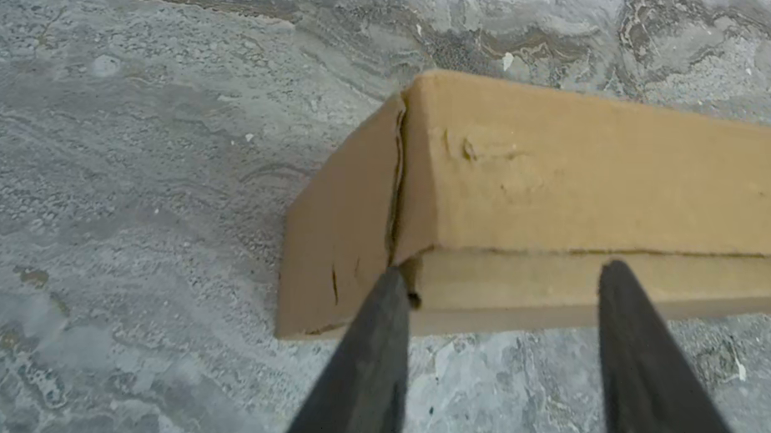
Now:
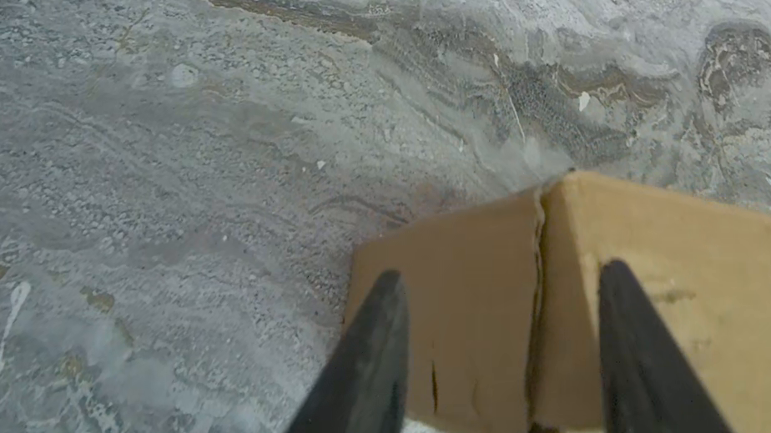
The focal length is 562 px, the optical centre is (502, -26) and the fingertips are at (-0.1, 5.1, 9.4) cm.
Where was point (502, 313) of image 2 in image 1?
[379, 197]
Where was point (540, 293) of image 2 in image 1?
[400, 167]
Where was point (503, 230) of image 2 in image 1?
[376, 130]
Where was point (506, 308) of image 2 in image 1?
[376, 187]
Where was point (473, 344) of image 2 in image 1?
[362, 234]
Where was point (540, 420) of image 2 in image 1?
[398, 259]
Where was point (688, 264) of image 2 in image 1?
[531, 133]
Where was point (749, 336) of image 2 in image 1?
[582, 182]
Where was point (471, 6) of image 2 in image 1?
out of view
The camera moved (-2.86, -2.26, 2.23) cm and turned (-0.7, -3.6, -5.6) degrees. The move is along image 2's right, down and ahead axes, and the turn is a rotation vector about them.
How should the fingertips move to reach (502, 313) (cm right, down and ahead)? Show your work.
In image 1: (379, 197)
Lens distortion: small
With the camera's turn undone = (379, 197) rotated by (0.7, 3.6, 5.6) degrees = (396, 175)
Parallax in y = 175 − 313 = -138 px
Pixels from centre = 175 − (-26) = 201 px
Depth = (focal length × move down − pixels from centre × move ahead) / parallax = (562 × (-2.26) − 201 × 2.23) / (-138) = (-1270.12 − 448.23) / (-138) = -1718.35 / (-138) = 12.5 cm
Right of the camera ≈ 0.0 cm
Down from the camera ≈ 7.0 cm
From the fingertips = (right, down, depth) − fingertips = (0.0, 7.0, 12.5) − (-0.1, 5.1, 9.4) = (0.1, 1.9, 3.1) cm
Is that point where the fingertips would close? no
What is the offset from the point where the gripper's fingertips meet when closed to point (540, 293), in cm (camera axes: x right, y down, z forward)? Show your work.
In image 1: (400, 167)
Lens distortion: small
With the camera's turn undone = (400, 167) rotated by (0.7, 3.6, 5.6) degrees = (419, 148)
Parallax in y = 148 − 293 = -145 px
Pixels from centre = 148 − (-26) = 174 px
Depth = (focal length × move down − pixels from centre × move ahead) / parallax = (562 × (-2.26) − 174 × 2.23) / (-145) = (-1270.12 − 388.02) / (-145) = -1658.14 / (-145) = 11.4 cm
Right of the camera ≈ 0.8 cm
Down from the camera ≈ 6.0 cm
From the fingertips = (right, down, depth) − fingertips = (0.8, 6.0, 11.4) − (-0.1, 5.1, 9.4) = (0.9, 0.9, 2.0) cm
Is that point where the fingertips would close? maybe
